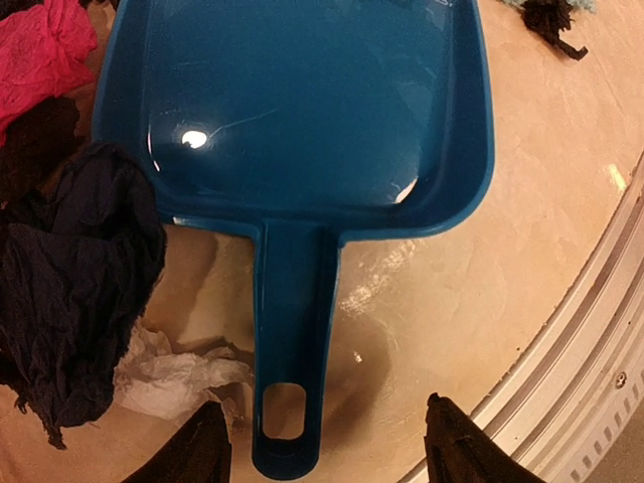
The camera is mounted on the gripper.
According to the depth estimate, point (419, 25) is 0.11 meters from the camera.
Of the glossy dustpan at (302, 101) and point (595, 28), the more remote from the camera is point (595, 28).
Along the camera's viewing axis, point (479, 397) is 0.13 meters out.
